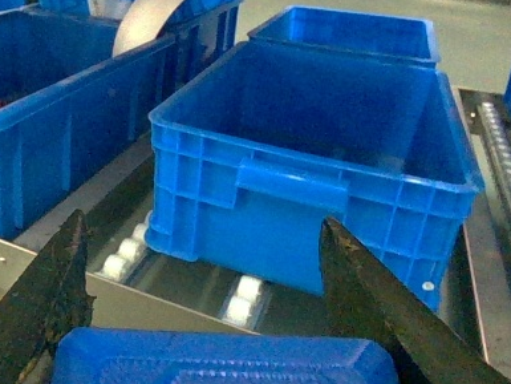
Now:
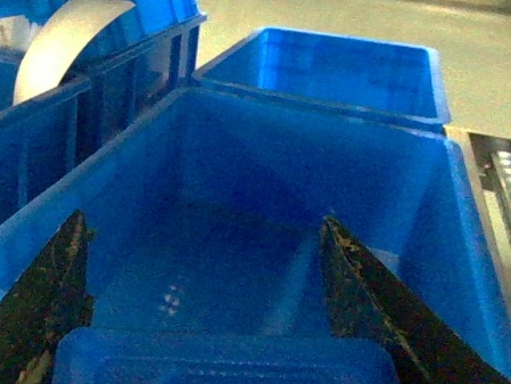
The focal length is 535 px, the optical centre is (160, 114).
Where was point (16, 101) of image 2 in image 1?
[120, 51]
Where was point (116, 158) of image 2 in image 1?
[213, 78]
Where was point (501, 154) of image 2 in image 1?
[484, 105]
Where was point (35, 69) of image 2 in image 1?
[133, 28]
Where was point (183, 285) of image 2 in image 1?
hidden
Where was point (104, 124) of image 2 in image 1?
[176, 75]
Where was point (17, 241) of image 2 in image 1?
[174, 110]
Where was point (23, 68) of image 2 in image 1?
[122, 28]
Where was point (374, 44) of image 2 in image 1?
[382, 18]
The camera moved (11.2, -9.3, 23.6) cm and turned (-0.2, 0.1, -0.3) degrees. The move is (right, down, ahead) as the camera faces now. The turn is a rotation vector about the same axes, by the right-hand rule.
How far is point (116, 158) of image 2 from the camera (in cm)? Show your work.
In image 1: (213, 78)
Lens distortion: small
Corrected for the turn = (213, 78) rotated by (0.2, -0.1, 0.3) degrees = (212, 76)
Disparity in x = 212 - 116 = 96 px
Pixels from centre = 212 - 160 = 52 px
Depth = (focal length · move right - pixels from centre · move ahead) / disparity = (535 · 11.2 - 52 · 23.6) / 96 = (5992 - 1227.2) / 96 = 4764.8 / 96 = 49.6 cm
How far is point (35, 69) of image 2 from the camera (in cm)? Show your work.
In image 1: (133, 28)
Lens distortion: small
Corrected for the turn = (133, 28) rotated by (0.2, -0.1, 0.3) degrees = (133, 26)
Disparity in x = 133 - 35 = 98 px
Pixels from centre = 133 - 160 = -27 px
Depth = (focal length · move right - pixels from centre · move ahead) / disparity = (535 · 11.2 - (-27) · 23.6) / 98 = (5992 - (-637.2)) / 98 = 6629.2 / 98 = 67.6 cm
